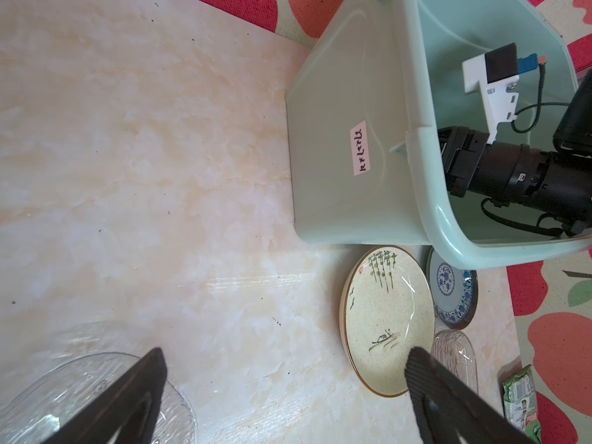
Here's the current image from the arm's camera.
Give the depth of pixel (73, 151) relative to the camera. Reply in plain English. Pixel (73, 151) is at a depth of 20.9 centimeters.
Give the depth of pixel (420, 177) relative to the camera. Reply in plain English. Pixel (420, 177) is at a depth of 14.4 centimeters.
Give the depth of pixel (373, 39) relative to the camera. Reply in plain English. Pixel (373, 39) is at a depth of 18.5 centimeters.
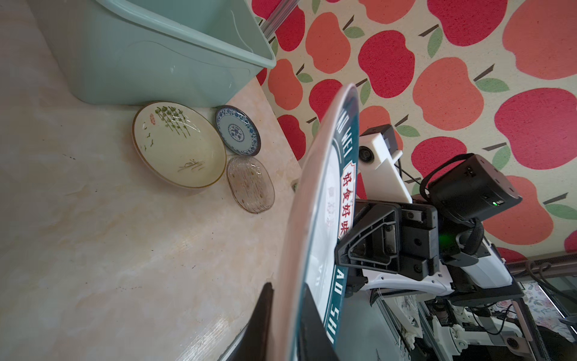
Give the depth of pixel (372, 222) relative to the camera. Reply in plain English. Pixel (372, 222) is at a depth of 20.0 centimeters.
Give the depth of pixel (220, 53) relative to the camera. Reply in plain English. Pixel (220, 53) is at a depth of 34.3 centimeters.
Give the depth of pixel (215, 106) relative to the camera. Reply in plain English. Pixel (215, 106) is at a depth of 52.9 centimeters.
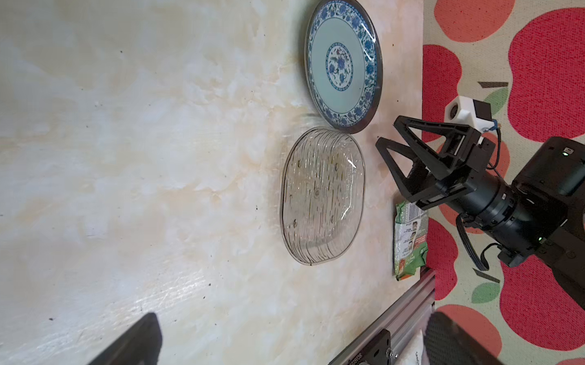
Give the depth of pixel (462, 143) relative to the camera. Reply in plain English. Pixel (462, 143) is at a depth of 29.3 centimeters.
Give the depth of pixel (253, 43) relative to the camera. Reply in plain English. Pixel (253, 43) is at a depth of 25.2 centimeters.
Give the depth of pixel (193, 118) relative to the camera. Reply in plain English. Pixel (193, 118) is at a depth of 22.2 centimeters.
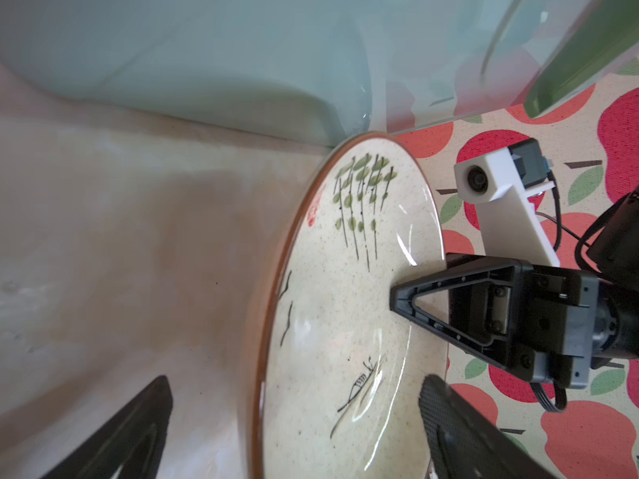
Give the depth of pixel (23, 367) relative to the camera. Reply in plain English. Pixel (23, 367) is at a depth of 7.9 centimeters.
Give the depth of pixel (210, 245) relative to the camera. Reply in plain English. Pixel (210, 245) is at a depth of 14.8 centimeters.
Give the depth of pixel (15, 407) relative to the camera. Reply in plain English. Pixel (15, 407) is at a depth of 7.7 centimeters.
